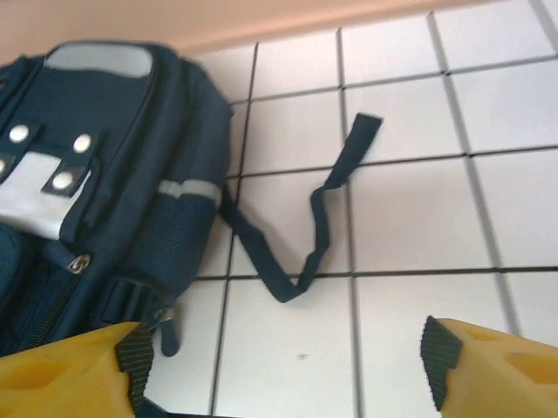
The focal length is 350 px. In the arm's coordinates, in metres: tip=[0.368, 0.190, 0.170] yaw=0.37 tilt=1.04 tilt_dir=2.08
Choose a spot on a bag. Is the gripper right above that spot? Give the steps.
Bag: pixel (96, 174)
Where the gripper would land: (342, 389)
Gap right in the image ≈ -0.142 m
Gap up in the image ≈ 0.127 m
Image right, in the arm's axes = (cos(yaw), sin(yaw)) = (cos(0.37), sin(0.37)) = (0.932, 0.362)
Image up, in the arm's axes = (-sin(yaw), cos(yaw)) = (-0.362, 0.932)
Move = gap right × image right + gap up × image up = -0.142 × (0.932, 0.362) + 0.127 × (-0.362, 0.932) = (-0.178, 0.067) m
Target = tip + move = (0.368, 0.190) + (-0.178, 0.067) = (0.190, 0.257) m
Length of the move = √((-0.178)² + 0.067²) = 0.190 m
Lined up (within 0.02 m)? 0.190 ≥ 0.02, so no
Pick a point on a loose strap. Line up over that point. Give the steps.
Loose strap: pixel (318, 223)
Where the gripper would land: (342, 389)
Gap right in the image ≈ -0.005 m
Gap up in the image ≈ 0.123 m
Image right, in the arm's axes = (cos(yaw), sin(yaw)) = (cos(0.37), sin(0.37)) = (0.932, 0.362)
Image up, in the arm's axes = (-sin(yaw), cos(yaw)) = (-0.362, 0.932)
Move = gap right × image right + gap up × image up = -0.005 × (0.932, 0.362) + 0.123 × (-0.362, 0.932) = (-0.049, 0.113) m
Target = tip + move = (0.368, 0.190) + (-0.049, 0.113) = (0.319, 0.303) m
Length of the move = √((-0.049)² + 0.113²) = 0.123 m
Already lined up (within 0.02 m)? 0.123 ≥ 0.02, so no
